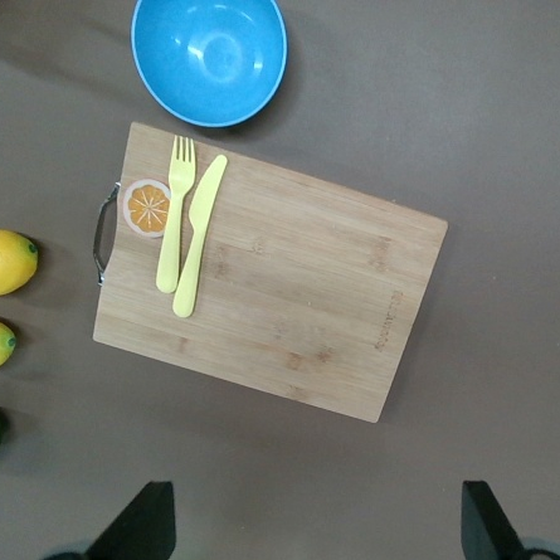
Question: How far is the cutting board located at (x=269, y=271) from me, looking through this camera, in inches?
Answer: 20.1 inches

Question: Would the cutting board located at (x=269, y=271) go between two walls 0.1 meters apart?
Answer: No

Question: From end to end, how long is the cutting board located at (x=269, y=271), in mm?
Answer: 350 millimeters

